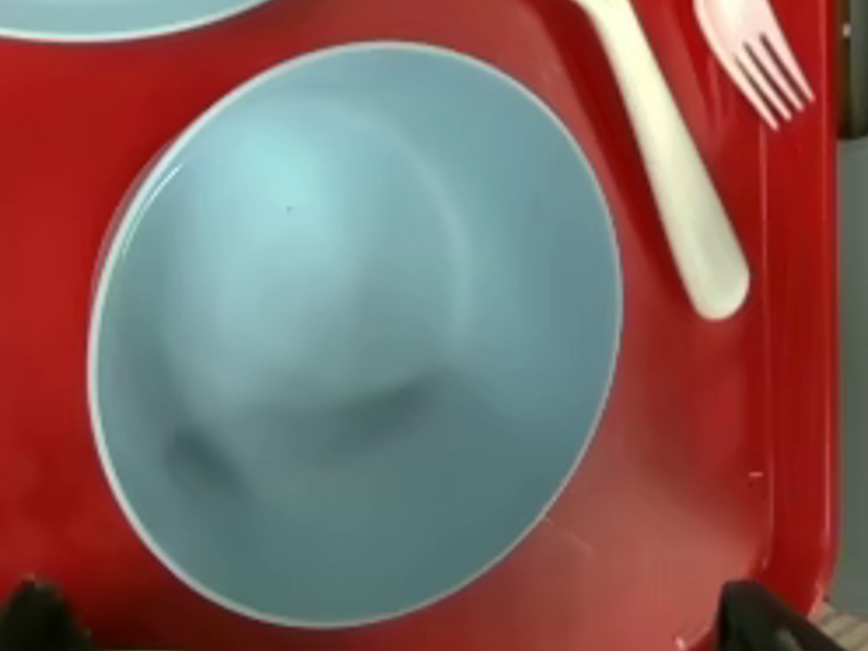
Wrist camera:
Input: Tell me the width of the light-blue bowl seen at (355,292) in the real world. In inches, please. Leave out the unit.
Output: 5
